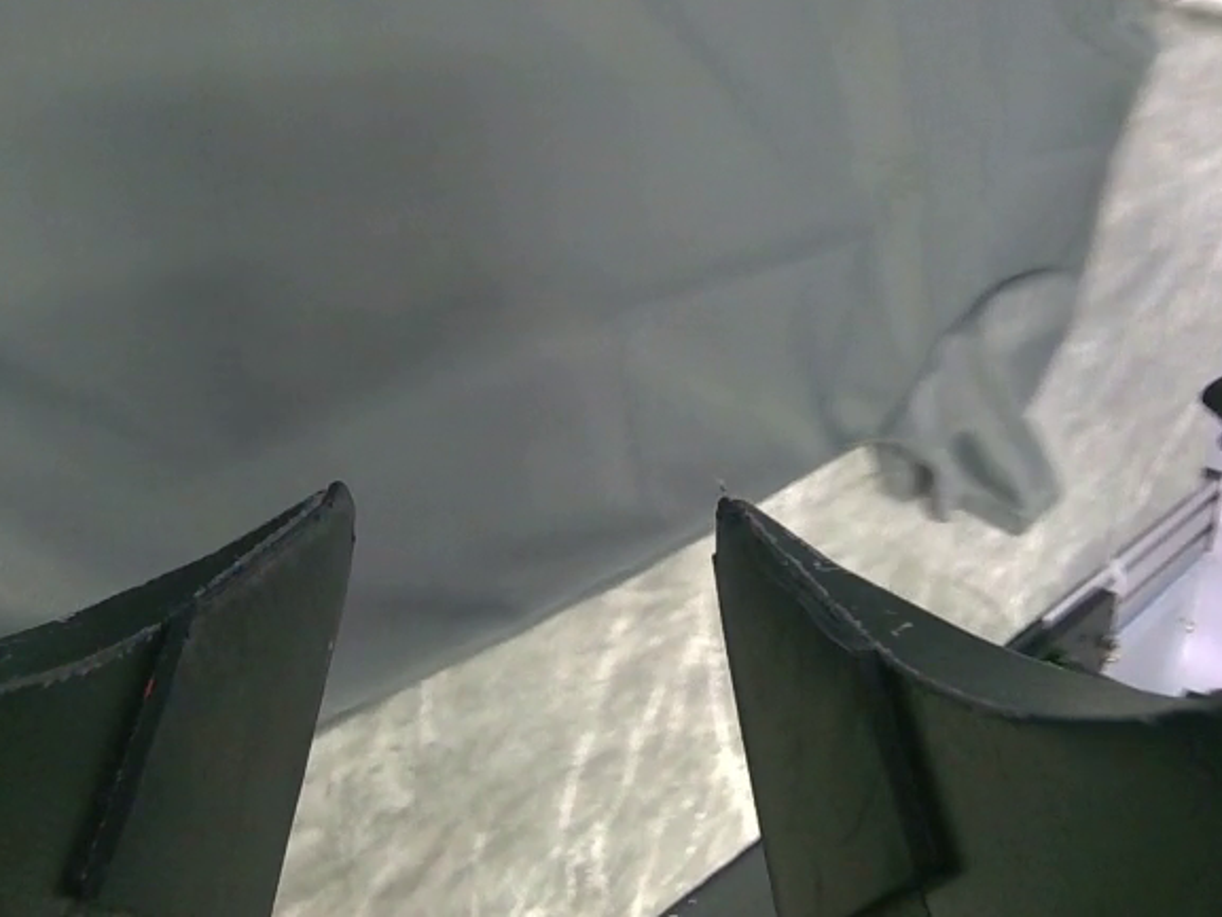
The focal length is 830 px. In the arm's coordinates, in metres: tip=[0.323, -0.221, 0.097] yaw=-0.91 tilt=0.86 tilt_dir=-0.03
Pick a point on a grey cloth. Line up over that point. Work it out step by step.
Grey cloth: at (541, 219)
Spot straight below the gripper: (351, 415)
Gap right in the image ≈ 0.057 m
Gap up in the image ≈ 0.049 m
Image right, in the arm's axes = (cos(yaw), sin(yaw)) = (cos(-0.91), sin(-0.91)) = (0.614, -0.790)
Image up, in the arm's axes = (-sin(yaw), cos(yaw)) = (0.790, 0.614)
Move = gap right × image right + gap up × image up = 0.057 × (0.614, -0.790) + 0.049 × (0.790, 0.614) = (0.074, -0.015) m
Goal = tip + move = (0.323, -0.221) + (0.074, -0.015) = (0.397, -0.236) m
Distance to move = √(0.074² + (-0.015)²) = 0.076 m
Lined up before moving (within 0.02 m)? 0.076 ≥ 0.02, so no
